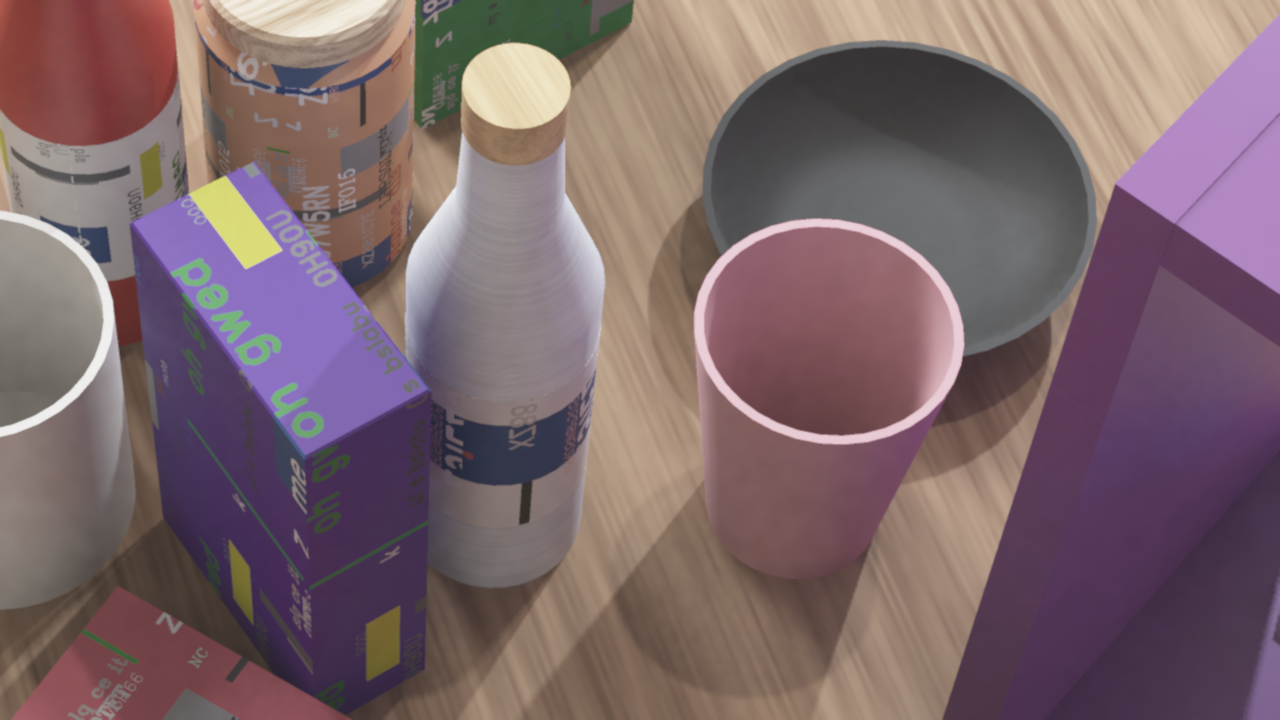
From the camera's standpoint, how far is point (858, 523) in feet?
3.39

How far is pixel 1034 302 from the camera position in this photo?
1.11 metres

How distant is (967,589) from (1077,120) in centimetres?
20.9

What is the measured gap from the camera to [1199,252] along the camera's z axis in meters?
0.74

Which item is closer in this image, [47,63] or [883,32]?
[47,63]

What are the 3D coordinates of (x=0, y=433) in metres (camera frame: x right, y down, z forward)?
(-0.192, 0.022, 0.954)

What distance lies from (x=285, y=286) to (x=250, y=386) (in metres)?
0.04

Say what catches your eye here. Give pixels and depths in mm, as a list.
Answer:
- box (286, 440): 888 mm
- cup (819, 369): 1068 mm

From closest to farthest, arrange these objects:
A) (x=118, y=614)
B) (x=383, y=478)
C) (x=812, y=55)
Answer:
(x=383, y=478) → (x=118, y=614) → (x=812, y=55)

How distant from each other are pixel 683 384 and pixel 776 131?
0.11 m

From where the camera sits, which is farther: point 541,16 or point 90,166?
point 541,16

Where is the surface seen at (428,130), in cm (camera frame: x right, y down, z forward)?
(-7.7, -8.4, 115.9)

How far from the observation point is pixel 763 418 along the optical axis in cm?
97.3

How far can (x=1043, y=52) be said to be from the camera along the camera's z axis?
1199 millimetres

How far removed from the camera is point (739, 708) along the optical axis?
3.403 feet

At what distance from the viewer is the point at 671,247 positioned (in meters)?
1.14

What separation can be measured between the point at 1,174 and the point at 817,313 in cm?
30.5

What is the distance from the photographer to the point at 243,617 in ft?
3.38
